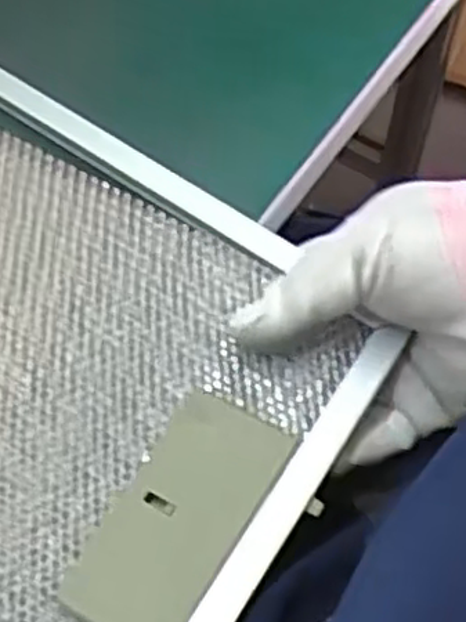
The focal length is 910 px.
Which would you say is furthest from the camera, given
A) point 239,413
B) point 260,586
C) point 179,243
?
point 179,243

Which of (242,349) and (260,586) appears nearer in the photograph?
(260,586)

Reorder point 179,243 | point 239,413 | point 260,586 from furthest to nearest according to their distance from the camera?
point 179,243, point 239,413, point 260,586

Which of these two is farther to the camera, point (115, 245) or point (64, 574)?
point (115, 245)

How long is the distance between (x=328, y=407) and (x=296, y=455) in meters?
0.02

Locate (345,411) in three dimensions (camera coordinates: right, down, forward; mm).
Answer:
(38, 34, 311)

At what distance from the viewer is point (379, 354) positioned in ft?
1.05

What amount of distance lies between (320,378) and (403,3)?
1.613 feet

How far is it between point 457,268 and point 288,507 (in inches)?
3.70

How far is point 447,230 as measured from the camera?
29.1 cm

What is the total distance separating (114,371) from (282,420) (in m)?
0.06

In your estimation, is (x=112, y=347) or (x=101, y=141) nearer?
(x=112, y=347)

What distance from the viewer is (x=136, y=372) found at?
1.062 ft

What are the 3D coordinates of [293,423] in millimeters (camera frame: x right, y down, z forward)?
(21, 39, 312)

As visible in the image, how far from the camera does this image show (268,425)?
31.0cm

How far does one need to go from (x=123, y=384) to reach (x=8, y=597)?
81 millimetres

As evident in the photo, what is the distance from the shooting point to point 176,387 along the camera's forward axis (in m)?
0.32

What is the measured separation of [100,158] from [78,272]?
51mm

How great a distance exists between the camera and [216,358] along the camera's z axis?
32.6 cm

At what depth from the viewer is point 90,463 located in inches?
12.14

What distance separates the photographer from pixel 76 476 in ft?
1.01

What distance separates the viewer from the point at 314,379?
32.1 centimetres

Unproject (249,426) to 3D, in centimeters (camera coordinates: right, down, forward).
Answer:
(0.6, 4.0, 31.0)
